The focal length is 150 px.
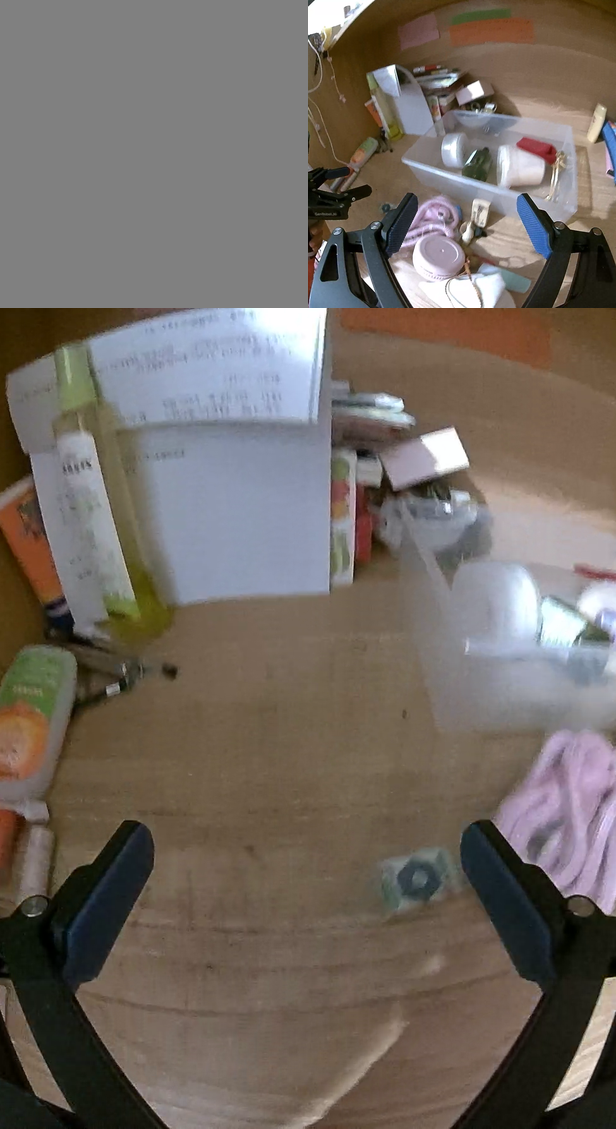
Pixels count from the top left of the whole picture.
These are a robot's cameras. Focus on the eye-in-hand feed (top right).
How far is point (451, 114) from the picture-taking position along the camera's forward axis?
1.053 feet

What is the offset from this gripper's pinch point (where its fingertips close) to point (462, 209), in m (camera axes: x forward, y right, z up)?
(0.098, -0.004, -0.049)

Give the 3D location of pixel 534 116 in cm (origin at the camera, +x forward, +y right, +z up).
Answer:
(35.3, 19.4, 10.2)

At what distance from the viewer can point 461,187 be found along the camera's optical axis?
0.192m

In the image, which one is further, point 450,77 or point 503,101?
point 503,101

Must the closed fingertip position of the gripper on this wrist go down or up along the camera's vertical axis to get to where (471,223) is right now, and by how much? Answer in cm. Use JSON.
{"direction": "down", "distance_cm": 6.0}

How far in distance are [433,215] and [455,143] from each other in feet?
0.395

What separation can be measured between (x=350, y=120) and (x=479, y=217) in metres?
0.435

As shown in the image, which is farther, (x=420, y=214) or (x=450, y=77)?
(x=450, y=77)

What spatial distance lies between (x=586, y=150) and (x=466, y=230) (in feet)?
1.044

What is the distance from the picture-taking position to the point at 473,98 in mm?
318

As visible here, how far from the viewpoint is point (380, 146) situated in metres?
0.407

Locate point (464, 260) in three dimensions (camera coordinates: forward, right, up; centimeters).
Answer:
(14.0, 0.1, -12.6)

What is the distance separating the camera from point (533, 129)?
0.250 metres

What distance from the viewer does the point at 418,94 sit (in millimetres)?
307

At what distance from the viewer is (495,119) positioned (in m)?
0.274

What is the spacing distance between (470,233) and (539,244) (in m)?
0.136

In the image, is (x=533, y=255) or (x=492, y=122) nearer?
(x=533, y=255)

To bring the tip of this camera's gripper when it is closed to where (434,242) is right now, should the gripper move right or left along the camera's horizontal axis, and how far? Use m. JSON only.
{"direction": "left", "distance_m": 0.039}

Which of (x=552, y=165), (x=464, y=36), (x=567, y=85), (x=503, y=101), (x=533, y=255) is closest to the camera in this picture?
(x=533, y=255)

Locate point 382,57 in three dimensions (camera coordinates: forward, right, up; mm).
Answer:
(378, -282, 341)

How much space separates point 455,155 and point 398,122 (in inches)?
10.30

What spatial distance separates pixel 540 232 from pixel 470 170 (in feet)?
0.510

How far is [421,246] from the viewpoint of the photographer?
0.138 m

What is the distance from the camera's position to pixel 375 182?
1.003ft

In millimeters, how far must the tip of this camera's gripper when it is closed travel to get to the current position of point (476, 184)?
42

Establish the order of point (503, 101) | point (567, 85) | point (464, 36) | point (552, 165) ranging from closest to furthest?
point (552, 165) < point (567, 85) < point (464, 36) < point (503, 101)
